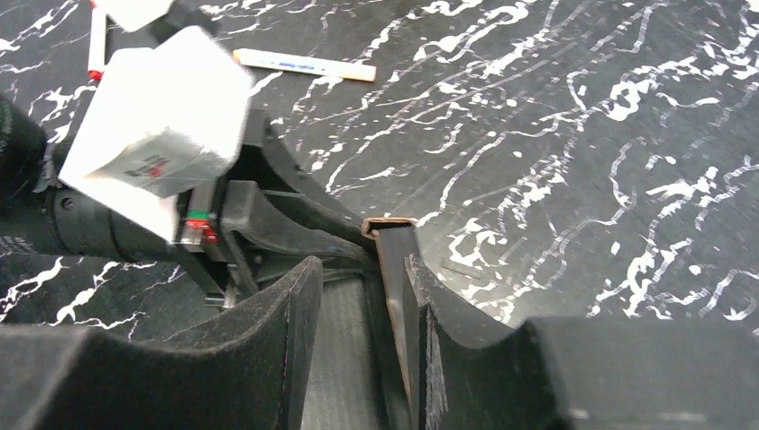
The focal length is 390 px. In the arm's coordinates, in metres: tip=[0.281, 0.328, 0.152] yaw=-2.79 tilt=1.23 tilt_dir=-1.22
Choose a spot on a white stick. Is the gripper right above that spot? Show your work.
White stick: at (251, 57)
Where the gripper would land: (371, 310)
Gap right in the image ≈ -0.101 m
Gap up in the image ≈ 0.213 m
Image right, in the arm's axes = (cos(yaw), sin(yaw)) = (cos(-2.79), sin(-2.79)) = (-0.939, -0.344)
Image up, in the arm's axes = (-sin(yaw), cos(yaw)) = (0.344, -0.939)
Move = gap right * image right + gap up * image up = -0.101 * (-0.939, -0.344) + 0.213 * (0.344, -0.939) = (0.168, -0.165) m
Goal = tip + move = (0.281, 0.328) + (0.168, -0.165) = (0.449, 0.163) m
Length of the move = sqrt(0.168^2 + (-0.165)^2) = 0.235 m
Lined up (within 0.02 m)? 0.235 >= 0.02, so no
